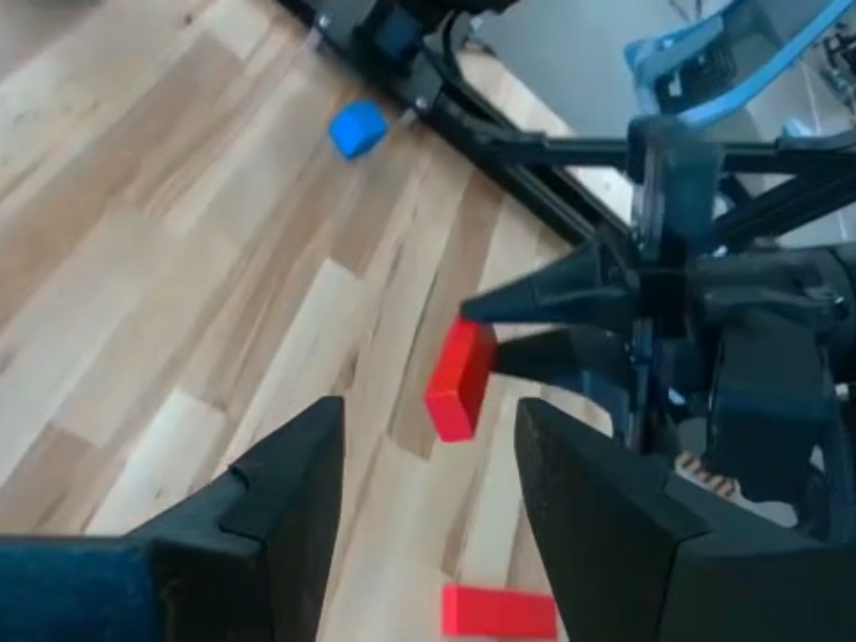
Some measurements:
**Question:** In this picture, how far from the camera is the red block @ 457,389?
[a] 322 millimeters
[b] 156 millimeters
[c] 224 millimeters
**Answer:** [c] 224 millimeters

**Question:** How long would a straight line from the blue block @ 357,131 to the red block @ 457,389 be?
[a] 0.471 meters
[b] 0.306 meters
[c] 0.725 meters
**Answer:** [b] 0.306 meters

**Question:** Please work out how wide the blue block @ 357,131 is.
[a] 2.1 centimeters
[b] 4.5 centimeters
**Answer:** [b] 4.5 centimeters

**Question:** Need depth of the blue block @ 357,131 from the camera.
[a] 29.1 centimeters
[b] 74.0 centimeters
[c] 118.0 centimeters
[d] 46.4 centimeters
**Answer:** [d] 46.4 centimeters

